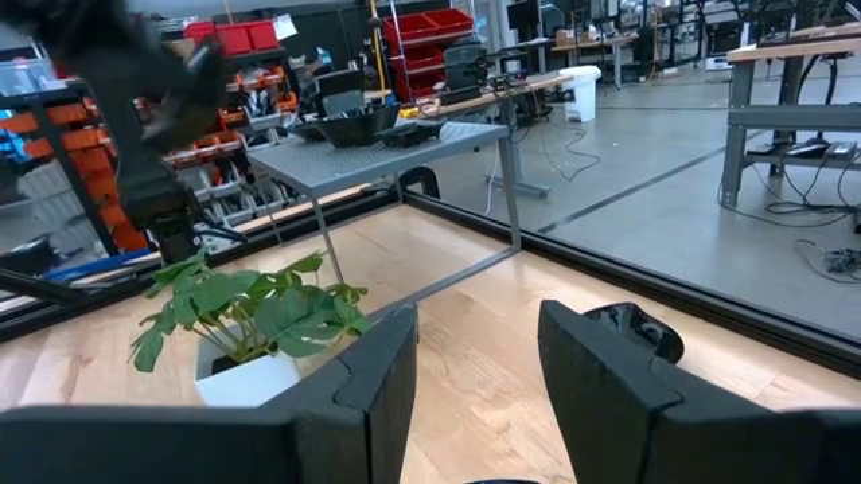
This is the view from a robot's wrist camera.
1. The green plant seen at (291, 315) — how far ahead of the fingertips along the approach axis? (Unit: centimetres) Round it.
17 cm
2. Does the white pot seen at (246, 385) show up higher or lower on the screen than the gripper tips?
Lower
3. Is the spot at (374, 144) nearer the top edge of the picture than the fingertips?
Yes
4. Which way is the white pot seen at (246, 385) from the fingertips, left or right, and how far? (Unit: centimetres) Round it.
Left 15 cm
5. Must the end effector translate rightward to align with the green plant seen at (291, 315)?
No
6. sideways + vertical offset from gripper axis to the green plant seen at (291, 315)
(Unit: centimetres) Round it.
Left 11 cm / down 10 cm
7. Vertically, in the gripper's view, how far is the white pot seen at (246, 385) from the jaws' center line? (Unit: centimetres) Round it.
Down 16 cm
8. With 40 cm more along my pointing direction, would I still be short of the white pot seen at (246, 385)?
No
